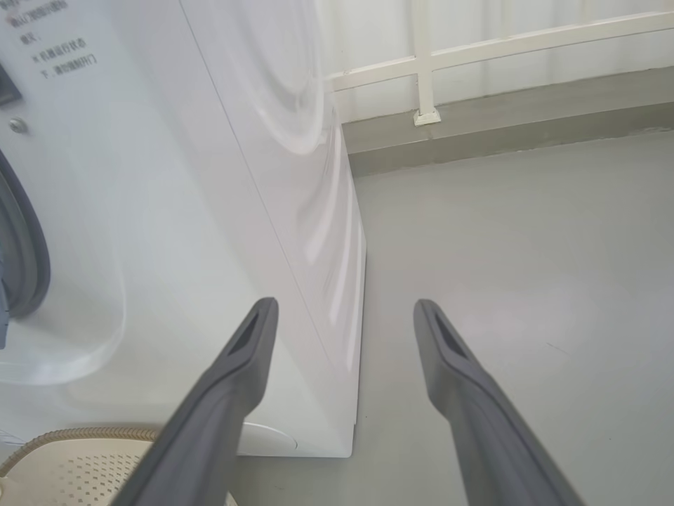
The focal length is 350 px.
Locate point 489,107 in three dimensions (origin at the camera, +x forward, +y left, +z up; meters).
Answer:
(1.063, -0.458, 0.437)

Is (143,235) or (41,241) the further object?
(41,241)

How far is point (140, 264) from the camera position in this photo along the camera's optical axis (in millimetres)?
219

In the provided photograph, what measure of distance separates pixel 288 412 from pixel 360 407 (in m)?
0.185

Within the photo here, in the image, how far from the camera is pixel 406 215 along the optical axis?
85.2 cm

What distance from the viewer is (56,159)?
200mm

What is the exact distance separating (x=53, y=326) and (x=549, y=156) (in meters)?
1.062

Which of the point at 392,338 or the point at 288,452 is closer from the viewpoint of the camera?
the point at 288,452

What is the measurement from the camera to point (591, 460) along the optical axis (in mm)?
365

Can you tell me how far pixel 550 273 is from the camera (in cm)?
60.0

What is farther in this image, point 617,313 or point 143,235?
point 617,313

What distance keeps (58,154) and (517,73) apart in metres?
1.237

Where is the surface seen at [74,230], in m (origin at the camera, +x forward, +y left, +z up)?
(0.234, 0.181, 0.015)

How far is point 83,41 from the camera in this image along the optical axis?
144 millimetres

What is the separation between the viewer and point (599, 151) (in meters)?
0.871

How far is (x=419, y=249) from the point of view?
2.423 ft

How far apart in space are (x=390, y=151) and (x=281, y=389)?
0.845 meters
